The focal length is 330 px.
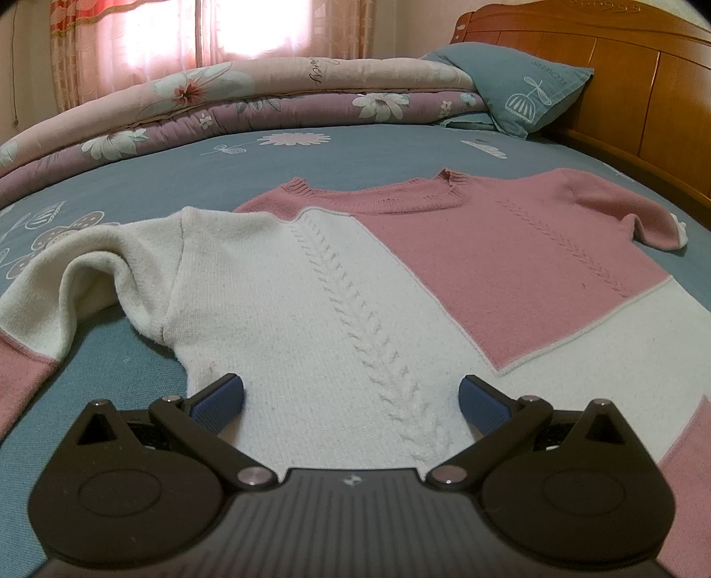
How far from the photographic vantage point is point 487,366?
0.16 meters

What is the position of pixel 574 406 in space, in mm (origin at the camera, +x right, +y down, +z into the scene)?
(112, 54, 133)

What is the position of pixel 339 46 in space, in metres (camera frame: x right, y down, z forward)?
(-0.086, -1.726, 1.784)

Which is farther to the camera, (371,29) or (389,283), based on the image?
(371,29)

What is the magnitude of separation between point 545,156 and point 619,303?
2.020 feet

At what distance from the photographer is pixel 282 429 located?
12.6 cm

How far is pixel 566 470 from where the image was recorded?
52 millimetres

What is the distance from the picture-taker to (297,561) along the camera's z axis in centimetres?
3.8

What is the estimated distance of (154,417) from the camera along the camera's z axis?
75 mm

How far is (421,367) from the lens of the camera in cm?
15.7

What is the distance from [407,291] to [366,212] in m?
0.12

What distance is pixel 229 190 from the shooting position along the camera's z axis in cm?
36.7

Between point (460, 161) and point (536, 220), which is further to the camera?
point (460, 161)

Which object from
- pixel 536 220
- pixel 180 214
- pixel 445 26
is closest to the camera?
pixel 180 214

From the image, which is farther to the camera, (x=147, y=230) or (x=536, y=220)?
(x=536, y=220)

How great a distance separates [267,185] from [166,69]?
6.627ft

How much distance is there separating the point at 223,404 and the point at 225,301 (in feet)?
0.24

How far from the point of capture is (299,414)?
0.13m

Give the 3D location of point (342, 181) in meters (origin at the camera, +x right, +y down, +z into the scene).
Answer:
(-0.011, -0.142, 0.386)

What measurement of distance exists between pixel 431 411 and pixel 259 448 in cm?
7.4

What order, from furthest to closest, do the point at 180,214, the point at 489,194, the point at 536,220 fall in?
the point at 489,194 > the point at 536,220 > the point at 180,214

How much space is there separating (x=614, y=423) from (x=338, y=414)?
105 mm

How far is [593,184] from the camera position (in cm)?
33.9
